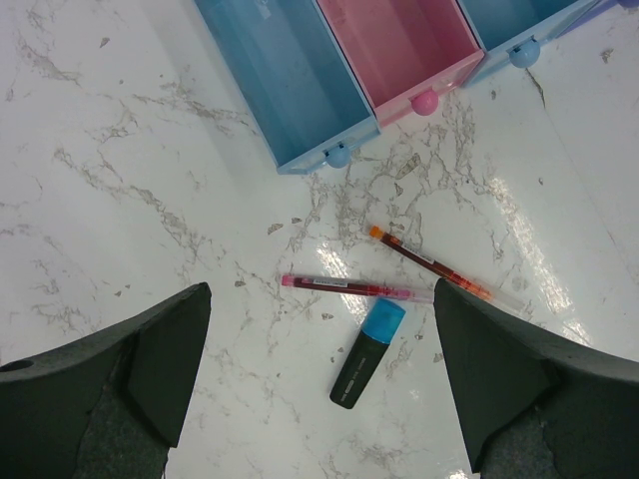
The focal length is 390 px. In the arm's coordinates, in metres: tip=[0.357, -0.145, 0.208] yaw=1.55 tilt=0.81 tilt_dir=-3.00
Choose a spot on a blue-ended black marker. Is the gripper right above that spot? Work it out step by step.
Blue-ended black marker: at (384, 318)
Going straight down, the gripper lands at: (361, 243)
Gap right in the picture ≈ 0.021 m
Gap up in the picture ≈ -0.062 m
Picture right, in the arm's axes = (cos(yaw), sin(yaw)) = (cos(1.55), sin(1.55)) = (0.021, 1.000)
Picture up, in the arm's axes = (-sin(yaw), cos(yaw)) = (-1.000, 0.021)
Move = gap right × picture right + gap up × picture up = 0.021 × (0.021, 1.000) + (-0.062) × (-1.000, 0.021) = (0.062, 0.020) m
Goal = tip + move = (0.357, -0.145) + (0.062, 0.020) = (0.419, -0.125) m
Distance to move = √(0.062² + 0.020²) = 0.065 m
Lined up (within 0.02 m)? 0.065 ≥ 0.02, so no
